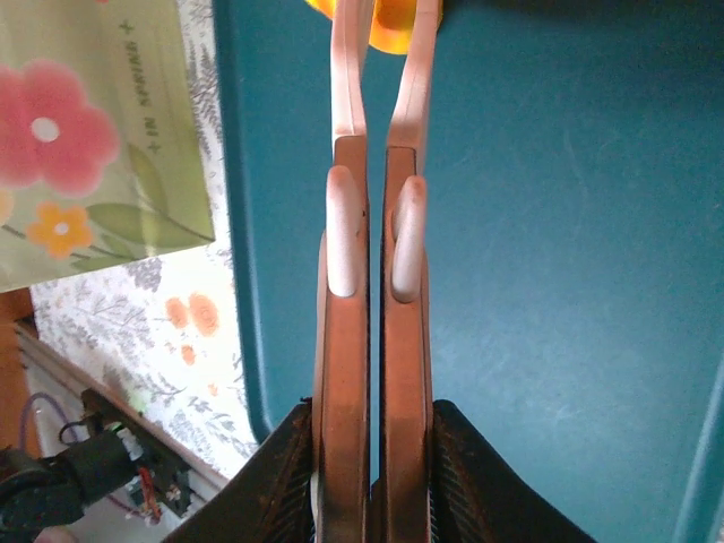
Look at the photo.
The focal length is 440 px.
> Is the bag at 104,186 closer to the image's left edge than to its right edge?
Yes.
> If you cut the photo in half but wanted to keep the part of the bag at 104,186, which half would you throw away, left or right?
Right.
